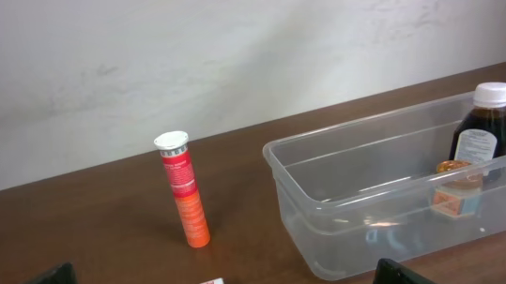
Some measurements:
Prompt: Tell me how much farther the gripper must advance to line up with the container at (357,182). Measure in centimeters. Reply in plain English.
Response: Along where the gripper points, the separation between its tips and the container at (357,182) is 27.1cm.

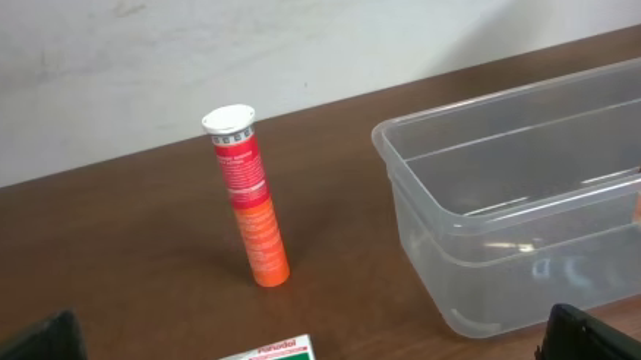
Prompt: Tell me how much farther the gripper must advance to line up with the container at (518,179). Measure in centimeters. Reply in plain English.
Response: Along where the gripper points, the separation between its tips and the container at (518,179) is 27.1cm.

